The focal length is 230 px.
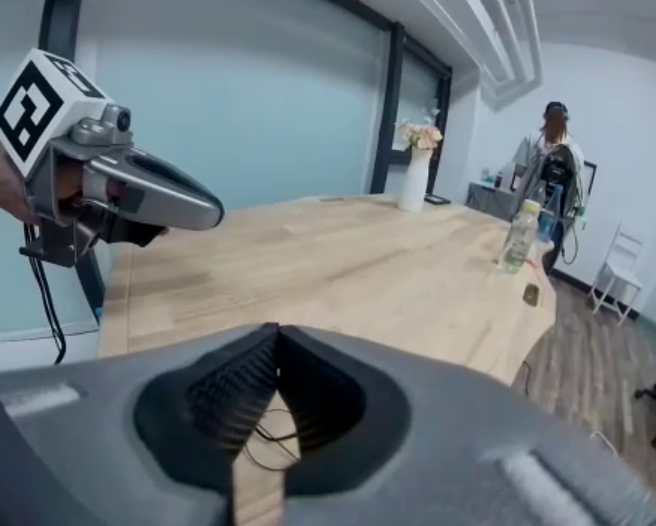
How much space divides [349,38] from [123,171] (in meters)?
1.536

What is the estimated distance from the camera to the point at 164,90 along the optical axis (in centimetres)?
56.0

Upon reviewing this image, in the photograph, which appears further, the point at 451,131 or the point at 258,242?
the point at 451,131

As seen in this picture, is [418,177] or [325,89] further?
[325,89]

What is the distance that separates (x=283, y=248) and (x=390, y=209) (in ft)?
1.810

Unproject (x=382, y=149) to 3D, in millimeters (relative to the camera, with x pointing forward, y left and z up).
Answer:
(1451, -405, 762)

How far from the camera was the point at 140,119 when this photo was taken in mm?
559

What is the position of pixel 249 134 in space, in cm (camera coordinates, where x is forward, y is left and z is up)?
(90.1, 35.4, 60.2)

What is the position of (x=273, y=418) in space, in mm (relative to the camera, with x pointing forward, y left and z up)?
(195, 43, -147)

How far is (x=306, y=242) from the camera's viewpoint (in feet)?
1.702

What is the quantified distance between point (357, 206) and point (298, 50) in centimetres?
86.2

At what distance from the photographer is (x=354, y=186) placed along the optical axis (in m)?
1.570

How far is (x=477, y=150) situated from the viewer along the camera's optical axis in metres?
2.081

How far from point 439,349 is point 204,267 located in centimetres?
38.4

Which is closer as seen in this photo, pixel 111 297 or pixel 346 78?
pixel 111 297

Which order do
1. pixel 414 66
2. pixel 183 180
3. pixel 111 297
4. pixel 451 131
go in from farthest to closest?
1. pixel 451 131
2. pixel 414 66
3. pixel 111 297
4. pixel 183 180

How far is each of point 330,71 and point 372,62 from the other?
15.53 inches

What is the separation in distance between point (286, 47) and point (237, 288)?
45.60 inches

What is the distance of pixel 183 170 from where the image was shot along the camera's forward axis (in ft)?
2.571

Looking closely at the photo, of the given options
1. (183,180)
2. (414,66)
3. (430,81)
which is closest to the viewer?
(183,180)

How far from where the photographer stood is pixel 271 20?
654mm

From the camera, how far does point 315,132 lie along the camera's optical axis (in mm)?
1140

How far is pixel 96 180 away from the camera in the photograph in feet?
0.312
